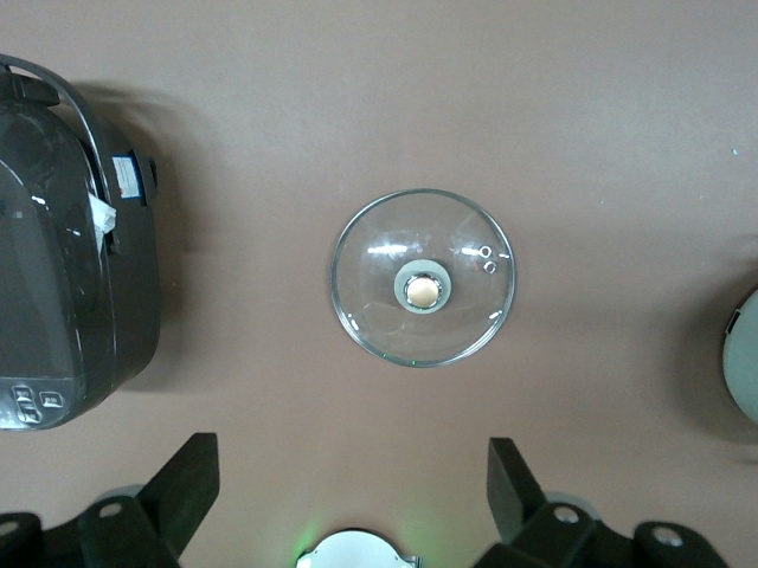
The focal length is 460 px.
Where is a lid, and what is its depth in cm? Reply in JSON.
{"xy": [424, 277], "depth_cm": 55.4}
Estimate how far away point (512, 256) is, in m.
0.592
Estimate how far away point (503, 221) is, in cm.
58.4
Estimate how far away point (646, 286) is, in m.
0.593
